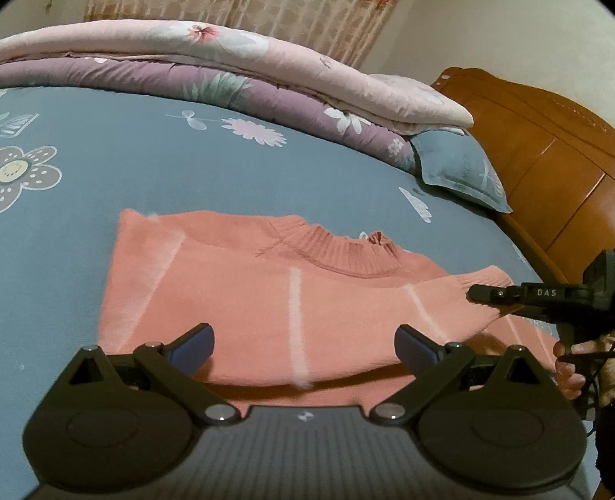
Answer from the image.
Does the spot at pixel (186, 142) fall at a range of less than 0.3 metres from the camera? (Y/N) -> N
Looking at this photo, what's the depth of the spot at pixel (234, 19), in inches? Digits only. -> 59.0
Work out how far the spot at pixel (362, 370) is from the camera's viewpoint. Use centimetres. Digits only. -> 19.3
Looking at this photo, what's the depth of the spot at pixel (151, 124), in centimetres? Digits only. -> 42.0
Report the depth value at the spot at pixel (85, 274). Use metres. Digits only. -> 0.176
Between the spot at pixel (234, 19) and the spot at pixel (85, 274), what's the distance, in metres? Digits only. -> 2.141
